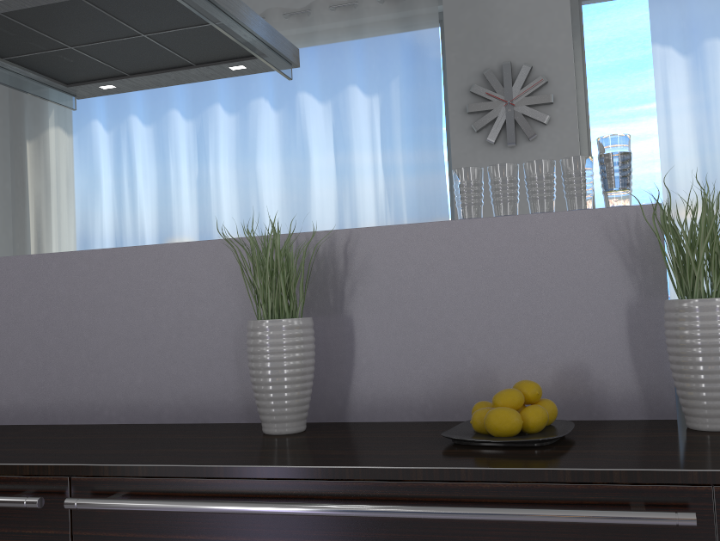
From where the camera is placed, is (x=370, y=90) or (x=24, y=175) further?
(x=24, y=175)

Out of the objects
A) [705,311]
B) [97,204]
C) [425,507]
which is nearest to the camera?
[425,507]

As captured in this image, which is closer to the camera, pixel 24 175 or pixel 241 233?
pixel 241 233

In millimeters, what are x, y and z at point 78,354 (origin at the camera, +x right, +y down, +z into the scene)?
(-725, 217, 1975)

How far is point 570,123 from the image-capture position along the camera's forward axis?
4.42 metres

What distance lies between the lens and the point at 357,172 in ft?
16.1

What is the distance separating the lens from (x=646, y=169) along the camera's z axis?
4.55m

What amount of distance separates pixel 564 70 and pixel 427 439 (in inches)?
137

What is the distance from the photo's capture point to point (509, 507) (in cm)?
115

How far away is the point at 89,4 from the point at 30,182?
3.68 meters

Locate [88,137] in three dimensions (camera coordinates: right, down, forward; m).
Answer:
(-1.94, -0.95, 5.49)

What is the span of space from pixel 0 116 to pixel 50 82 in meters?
3.16

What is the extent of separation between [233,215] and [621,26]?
2.72m

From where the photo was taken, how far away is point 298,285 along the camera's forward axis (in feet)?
5.92

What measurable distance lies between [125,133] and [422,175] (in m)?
2.18

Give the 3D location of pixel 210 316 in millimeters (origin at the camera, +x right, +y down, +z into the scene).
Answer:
(-366, 113, 1869)

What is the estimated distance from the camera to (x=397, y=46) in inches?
191

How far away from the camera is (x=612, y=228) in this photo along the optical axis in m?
1.60

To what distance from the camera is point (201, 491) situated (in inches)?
52.7

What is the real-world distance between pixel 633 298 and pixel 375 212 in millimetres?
3262

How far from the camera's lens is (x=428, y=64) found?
4.73 m

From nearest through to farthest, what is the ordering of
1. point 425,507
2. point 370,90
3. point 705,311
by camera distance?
point 425,507, point 705,311, point 370,90

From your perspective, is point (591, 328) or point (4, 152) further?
point (4, 152)
